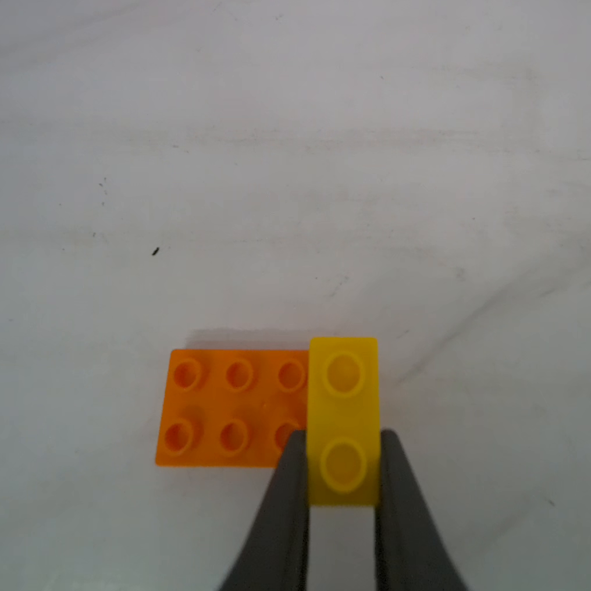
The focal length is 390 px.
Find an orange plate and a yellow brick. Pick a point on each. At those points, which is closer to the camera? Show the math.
Orange plate: pixel (235, 397), depth ≈ 11.5 cm
Yellow brick: pixel (344, 399), depth ≈ 8.3 cm
Depths: 8.3 < 11.5
Closer to the camera: yellow brick
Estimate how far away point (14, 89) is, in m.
0.17
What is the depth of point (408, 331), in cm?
13.6
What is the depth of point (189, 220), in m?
0.15
